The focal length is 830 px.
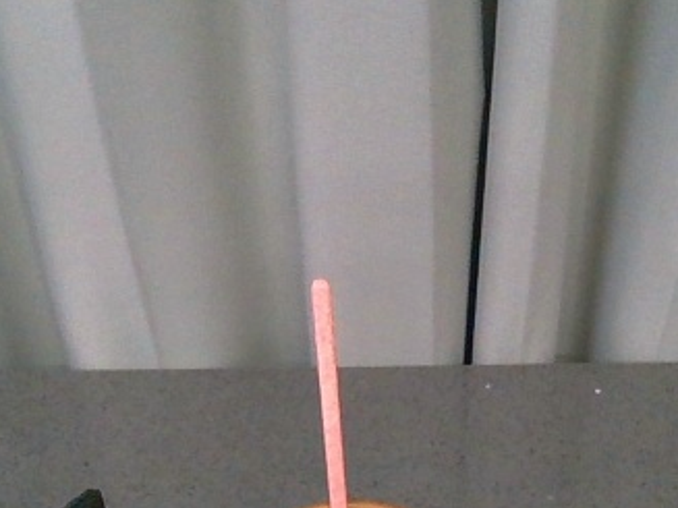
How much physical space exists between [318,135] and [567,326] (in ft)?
0.837

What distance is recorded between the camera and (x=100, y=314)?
2.104ft

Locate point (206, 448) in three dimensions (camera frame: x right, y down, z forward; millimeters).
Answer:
(-91, 134, 559)

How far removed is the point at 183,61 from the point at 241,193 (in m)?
0.103

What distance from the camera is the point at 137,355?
2.146 feet

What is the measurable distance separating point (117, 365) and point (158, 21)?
0.889ft

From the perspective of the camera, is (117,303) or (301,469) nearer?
(301,469)

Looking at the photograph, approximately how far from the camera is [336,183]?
58.5 cm

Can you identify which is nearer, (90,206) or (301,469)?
(301,469)

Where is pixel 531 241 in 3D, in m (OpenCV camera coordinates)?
(0.139, -0.008, 0.596)

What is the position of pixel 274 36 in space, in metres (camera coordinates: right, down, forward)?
(-0.042, -0.143, 0.564)

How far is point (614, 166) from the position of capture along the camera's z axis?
60.1cm

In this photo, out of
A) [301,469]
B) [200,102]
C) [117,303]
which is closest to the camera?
[301,469]

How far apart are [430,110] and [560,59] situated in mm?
89

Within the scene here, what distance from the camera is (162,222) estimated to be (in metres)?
0.605

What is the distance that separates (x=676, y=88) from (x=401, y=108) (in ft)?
0.604

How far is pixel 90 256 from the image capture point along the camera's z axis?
619 mm

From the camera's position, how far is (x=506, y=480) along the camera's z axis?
0.520 meters

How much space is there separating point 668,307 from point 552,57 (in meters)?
0.218

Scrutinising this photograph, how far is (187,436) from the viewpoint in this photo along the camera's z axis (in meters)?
0.572

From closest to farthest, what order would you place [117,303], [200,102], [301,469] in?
1. [301,469]
2. [200,102]
3. [117,303]

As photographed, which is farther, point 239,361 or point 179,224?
point 239,361

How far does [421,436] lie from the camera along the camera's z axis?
0.564 meters
